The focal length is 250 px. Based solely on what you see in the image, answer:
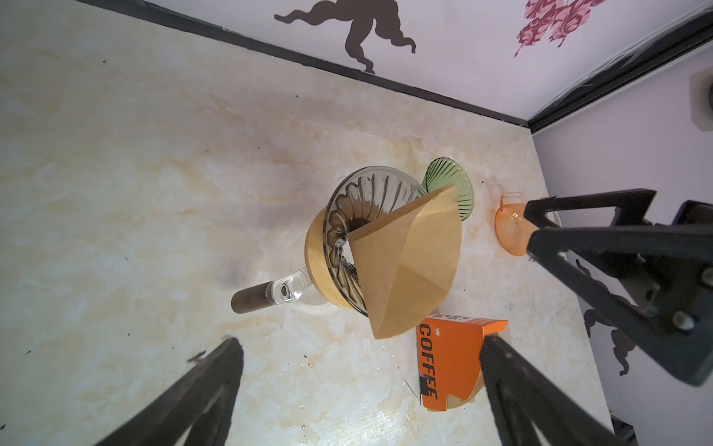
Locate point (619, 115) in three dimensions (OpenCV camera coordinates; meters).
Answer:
(0.618, -0.216, 0.589)

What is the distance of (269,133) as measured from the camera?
353 millimetres

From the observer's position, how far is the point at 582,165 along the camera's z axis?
64.8 centimetres

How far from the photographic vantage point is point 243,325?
28.3 cm

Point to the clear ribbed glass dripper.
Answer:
(359, 205)

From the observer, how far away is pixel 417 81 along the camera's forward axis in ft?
1.775

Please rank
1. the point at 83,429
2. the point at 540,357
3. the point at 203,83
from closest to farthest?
the point at 83,429 < the point at 203,83 < the point at 540,357

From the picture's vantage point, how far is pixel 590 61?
1.903 feet

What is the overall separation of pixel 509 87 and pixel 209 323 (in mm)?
752

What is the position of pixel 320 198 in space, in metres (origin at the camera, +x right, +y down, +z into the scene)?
(-0.059, -0.019, 0.364)

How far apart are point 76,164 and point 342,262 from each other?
29.7 cm

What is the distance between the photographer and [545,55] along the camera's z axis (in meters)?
0.544

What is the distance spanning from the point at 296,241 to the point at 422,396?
0.275 metres

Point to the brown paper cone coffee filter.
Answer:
(408,266)

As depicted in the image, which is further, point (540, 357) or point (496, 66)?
point (496, 66)

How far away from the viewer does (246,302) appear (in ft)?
0.783

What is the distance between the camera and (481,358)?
0.097 meters

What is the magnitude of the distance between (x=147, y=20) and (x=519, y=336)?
0.760 meters

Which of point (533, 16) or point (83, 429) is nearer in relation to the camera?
point (83, 429)
